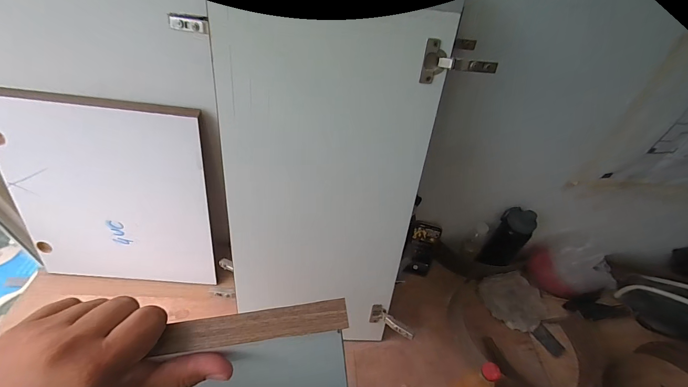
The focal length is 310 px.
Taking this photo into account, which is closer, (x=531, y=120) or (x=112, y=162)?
(x=112, y=162)

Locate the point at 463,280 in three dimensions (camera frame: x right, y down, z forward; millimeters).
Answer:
(346, 252, 891)

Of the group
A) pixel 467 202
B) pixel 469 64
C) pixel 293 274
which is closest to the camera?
pixel 469 64

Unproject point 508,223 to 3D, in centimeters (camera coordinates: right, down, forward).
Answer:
(43.8, 7.9, 82.0)

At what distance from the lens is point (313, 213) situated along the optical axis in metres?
0.651

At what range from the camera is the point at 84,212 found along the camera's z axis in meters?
0.724

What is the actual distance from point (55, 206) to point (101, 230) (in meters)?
0.106

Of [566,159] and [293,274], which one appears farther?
[566,159]

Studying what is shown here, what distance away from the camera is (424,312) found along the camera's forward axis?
0.852 meters

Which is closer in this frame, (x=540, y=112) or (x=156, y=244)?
(x=156, y=244)

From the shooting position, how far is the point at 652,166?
0.730 meters

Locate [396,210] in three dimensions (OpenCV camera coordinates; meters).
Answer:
(0.104, 0.034, 0.603)

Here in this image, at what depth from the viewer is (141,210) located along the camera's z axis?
2.521 ft

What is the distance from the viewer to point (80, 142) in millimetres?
684

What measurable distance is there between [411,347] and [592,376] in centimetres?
43.2

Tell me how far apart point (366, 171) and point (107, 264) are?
0.685 m

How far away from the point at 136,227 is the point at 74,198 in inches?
5.49

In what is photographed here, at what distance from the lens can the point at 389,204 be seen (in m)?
0.605

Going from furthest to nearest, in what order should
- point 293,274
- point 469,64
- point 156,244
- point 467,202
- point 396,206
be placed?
point 467,202, point 156,244, point 293,274, point 396,206, point 469,64

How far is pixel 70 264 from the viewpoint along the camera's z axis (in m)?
0.763

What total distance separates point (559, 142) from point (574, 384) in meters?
0.598

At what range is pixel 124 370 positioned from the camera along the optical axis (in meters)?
0.187

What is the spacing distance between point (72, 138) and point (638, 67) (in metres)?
1.225
